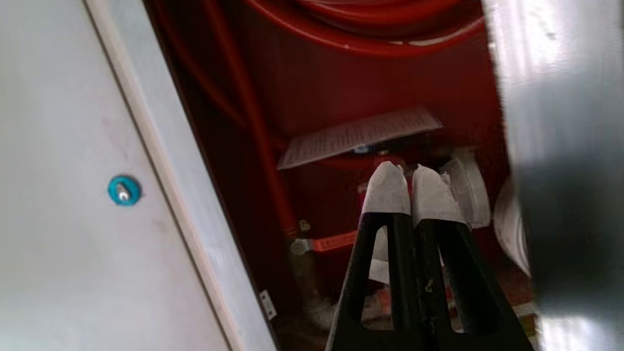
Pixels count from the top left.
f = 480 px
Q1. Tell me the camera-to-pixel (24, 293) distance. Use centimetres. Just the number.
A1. 87.7

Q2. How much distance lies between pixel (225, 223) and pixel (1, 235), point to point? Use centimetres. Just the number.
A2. 49.2

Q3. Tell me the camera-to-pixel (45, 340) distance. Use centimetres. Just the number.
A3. 89.7

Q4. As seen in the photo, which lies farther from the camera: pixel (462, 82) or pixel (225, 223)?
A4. pixel (462, 82)

